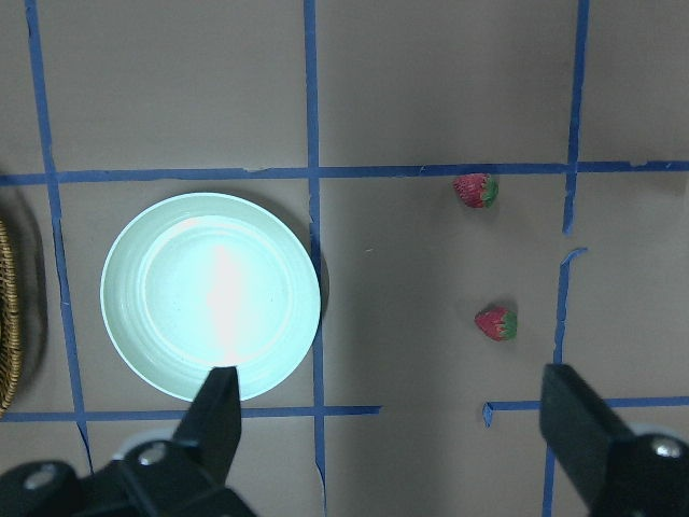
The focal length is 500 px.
- whats the distance to the red strawberry located at [477, 189] from the gripper fingers
Measure in metres.
- 0.306 m
